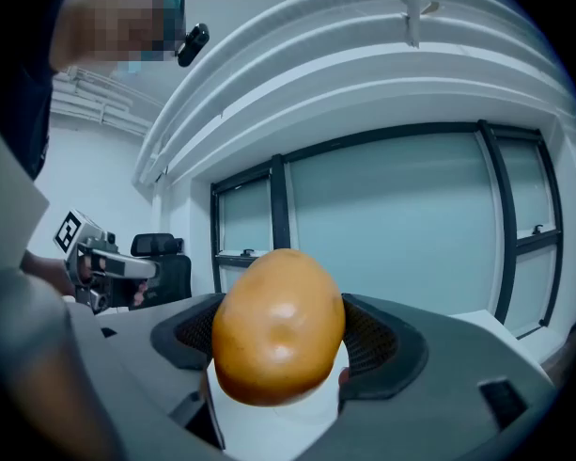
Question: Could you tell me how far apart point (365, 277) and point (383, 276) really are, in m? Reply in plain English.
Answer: Looks like 0.122 m.

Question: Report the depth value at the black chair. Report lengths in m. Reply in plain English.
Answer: I'd say 0.892 m.

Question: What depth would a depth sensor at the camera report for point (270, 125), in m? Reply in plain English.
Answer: It's 0.865 m away.

